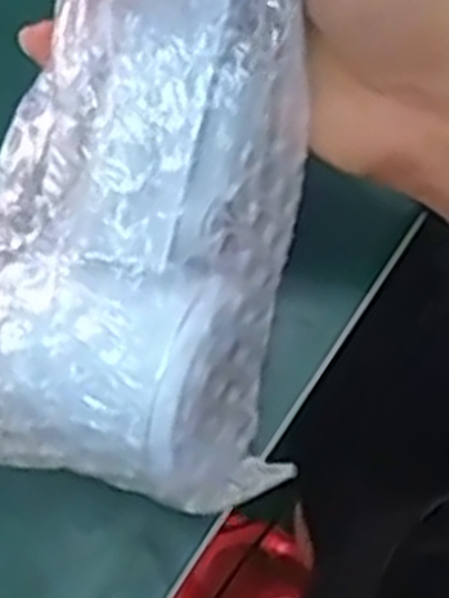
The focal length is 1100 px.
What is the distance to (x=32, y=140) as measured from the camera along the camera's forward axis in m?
0.28

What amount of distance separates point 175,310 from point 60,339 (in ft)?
0.10

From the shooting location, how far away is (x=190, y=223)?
25.7 cm

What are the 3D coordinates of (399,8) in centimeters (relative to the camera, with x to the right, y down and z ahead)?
(4.2, -7.0, 26.2)

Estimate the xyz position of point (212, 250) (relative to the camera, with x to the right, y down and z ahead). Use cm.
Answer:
(-0.3, -1.2, 26.2)

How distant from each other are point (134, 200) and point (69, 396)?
52 millimetres

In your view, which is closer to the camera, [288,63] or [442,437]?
[288,63]

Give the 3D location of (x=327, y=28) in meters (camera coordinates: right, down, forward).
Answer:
(0.026, -0.067, 0.273)

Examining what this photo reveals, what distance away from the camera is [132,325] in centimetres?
26.0

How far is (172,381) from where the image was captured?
266 mm

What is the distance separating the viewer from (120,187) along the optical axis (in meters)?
0.25

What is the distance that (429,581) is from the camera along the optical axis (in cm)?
39.2

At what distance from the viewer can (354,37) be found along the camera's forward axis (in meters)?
0.27

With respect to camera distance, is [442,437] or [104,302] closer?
[104,302]

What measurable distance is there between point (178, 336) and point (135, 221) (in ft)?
0.10

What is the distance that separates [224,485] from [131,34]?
0.12 metres

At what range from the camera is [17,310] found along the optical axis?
27.5cm

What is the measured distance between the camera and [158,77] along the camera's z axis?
25.5 centimetres

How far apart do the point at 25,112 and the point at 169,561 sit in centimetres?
14.8

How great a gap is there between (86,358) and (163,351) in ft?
0.06
